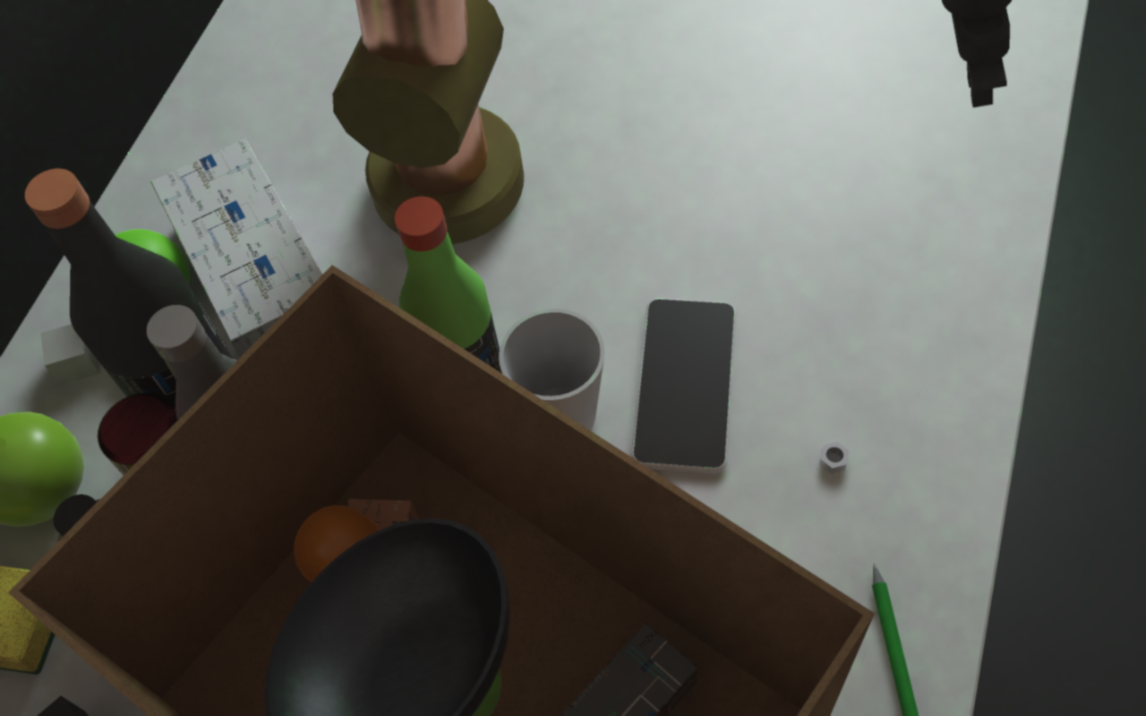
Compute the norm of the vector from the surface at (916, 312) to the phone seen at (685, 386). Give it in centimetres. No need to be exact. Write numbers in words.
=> nineteen centimetres
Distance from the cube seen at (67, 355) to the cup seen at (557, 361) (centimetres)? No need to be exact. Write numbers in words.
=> thirty-nine centimetres
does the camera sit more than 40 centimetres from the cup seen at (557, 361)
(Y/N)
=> Y
